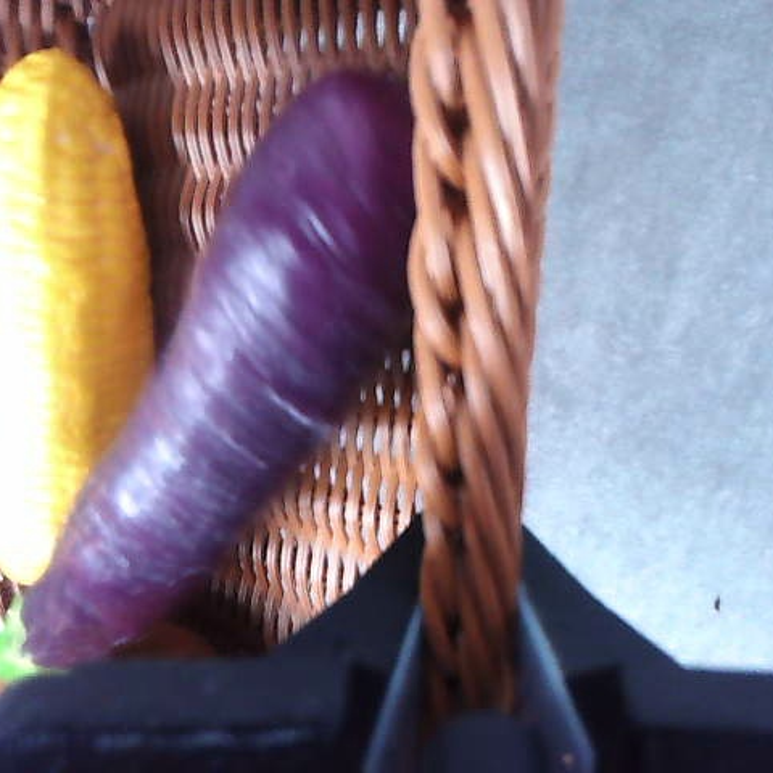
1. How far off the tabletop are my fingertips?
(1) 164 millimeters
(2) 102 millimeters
1
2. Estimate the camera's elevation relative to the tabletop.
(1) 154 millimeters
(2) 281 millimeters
2
